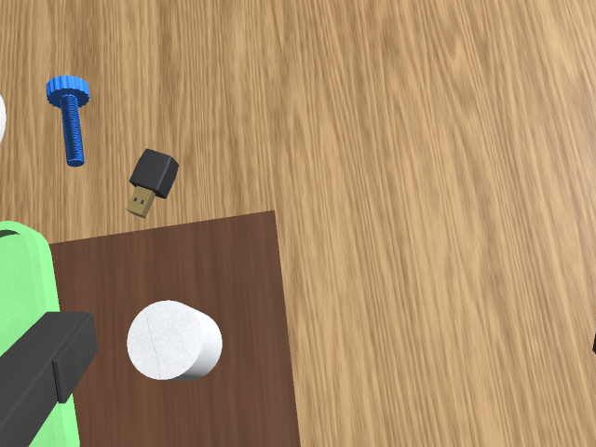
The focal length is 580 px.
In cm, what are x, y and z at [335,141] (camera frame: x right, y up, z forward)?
(1.7, 3.8, 27.0)

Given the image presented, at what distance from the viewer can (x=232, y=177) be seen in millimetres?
272

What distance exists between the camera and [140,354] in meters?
0.222

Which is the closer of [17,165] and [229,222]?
[229,222]

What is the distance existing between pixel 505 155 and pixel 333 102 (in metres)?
0.082

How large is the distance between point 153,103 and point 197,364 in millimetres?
134

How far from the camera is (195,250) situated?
10.32 inches

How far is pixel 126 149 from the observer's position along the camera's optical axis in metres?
0.283

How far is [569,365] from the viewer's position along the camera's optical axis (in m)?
0.231

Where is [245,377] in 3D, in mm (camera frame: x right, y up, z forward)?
(-22, -64, 244)

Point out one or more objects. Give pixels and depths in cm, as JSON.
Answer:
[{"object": "plug", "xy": [151, 181], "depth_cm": 26.2}, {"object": "cap", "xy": [173, 342], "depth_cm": 22.2}, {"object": "bolt", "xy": [70, 103], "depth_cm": 27.9}]

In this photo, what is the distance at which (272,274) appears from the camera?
0.255 meters

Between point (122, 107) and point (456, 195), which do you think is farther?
point (122, 107)

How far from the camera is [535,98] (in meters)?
0.264

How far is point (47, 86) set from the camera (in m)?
0.279

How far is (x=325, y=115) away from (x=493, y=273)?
10.4cm

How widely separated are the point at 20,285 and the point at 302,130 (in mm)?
146
